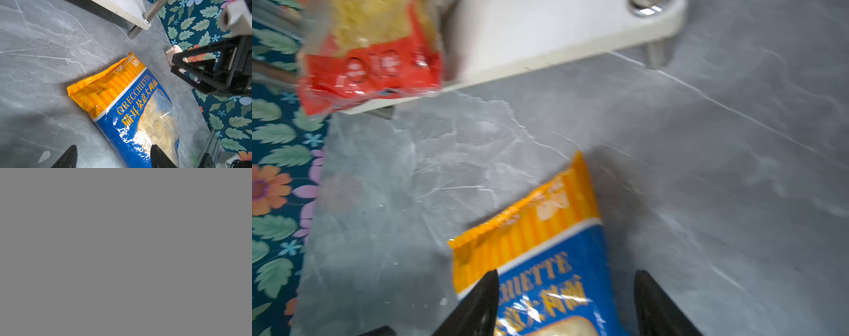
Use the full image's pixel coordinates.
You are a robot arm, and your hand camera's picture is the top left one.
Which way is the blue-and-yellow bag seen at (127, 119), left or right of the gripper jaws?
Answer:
right
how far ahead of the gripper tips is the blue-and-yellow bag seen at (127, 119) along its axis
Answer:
6.7 centimeters
